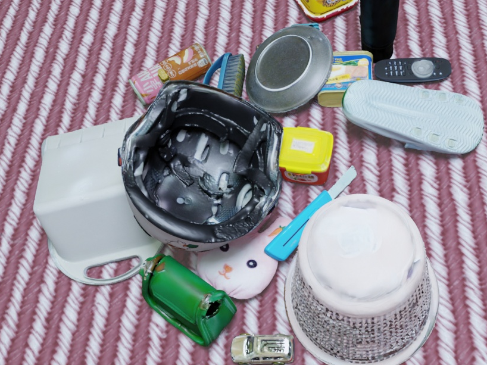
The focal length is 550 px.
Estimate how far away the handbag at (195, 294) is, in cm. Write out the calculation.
Endpoints: (146, 261), (228, 323)
Actual size ≈ 14.5 cm
Apparent size = √((228 - 146)² + (323 - 261)²) = 103 px
Distance from the camera = focal length × actual size / apparent size = 550 × 14.5 / 103 = 77.4 cm
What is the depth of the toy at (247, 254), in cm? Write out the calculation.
Endpoints: (197, 268), (291, 219)
Actual size ≈ 16.2 cm
Apparent size = √((291 - 197)² + (268 - 219)²) = 106 px
Distance from the camera = focal length × actual size / apparent size = 550 × 16.2 / 106 = 84.1 cm
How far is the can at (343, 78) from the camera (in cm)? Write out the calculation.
Endpoints: (339, 51), (339, 107)
Actual size ≈ 9.9 cm
Apparent size = 107 - 51 = 56 px
Distance from the camera = focal length × actual size / apparent size = 550 × 9.9 / 56 = 97.2 cm
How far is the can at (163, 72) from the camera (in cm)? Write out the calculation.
Endpoints: (135, 93), (207, 53)
Actual size ≈ 15.2 cm
Apparent size = √((207 - 135)² + (93 - 53)²) = 82 px
Distance from the camera = focal length × actual size / apparent size = 550 × 15.2 / 82 = 102.0 cm
